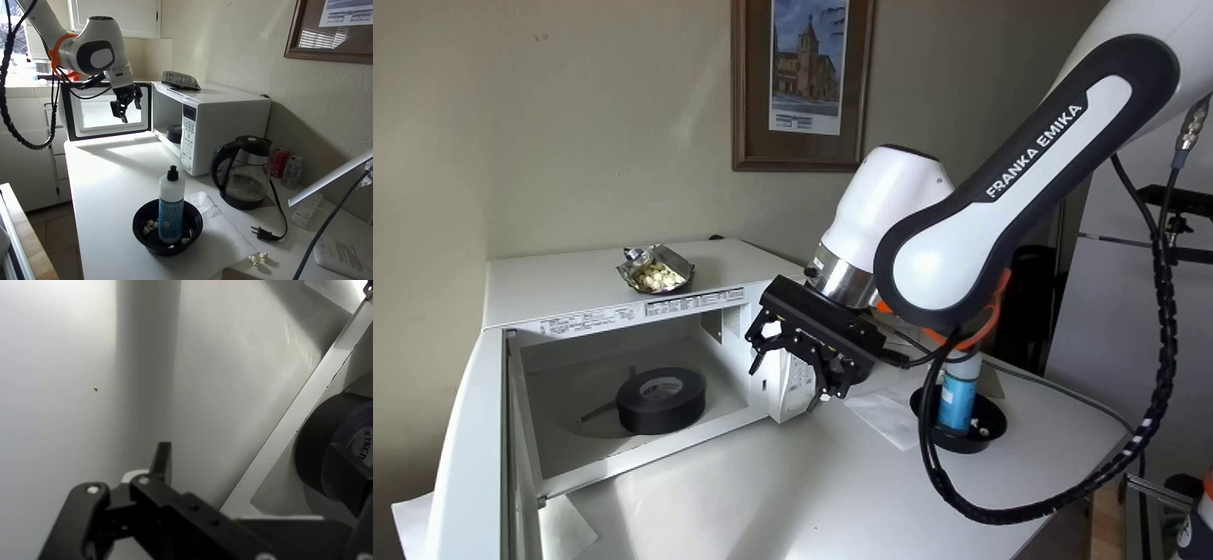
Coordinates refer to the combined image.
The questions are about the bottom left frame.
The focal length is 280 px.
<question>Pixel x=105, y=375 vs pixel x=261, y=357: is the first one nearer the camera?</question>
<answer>yep</answer>
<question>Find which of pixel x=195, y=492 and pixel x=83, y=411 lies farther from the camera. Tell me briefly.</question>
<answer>Looks like pixel x=195, y=492.</answer>
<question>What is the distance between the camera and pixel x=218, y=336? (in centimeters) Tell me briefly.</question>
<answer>The camera is 36.7 cm from pixel x=218, y=336.</answer>
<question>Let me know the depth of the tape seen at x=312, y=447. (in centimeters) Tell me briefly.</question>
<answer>37.5 cm from the camera.</answer>
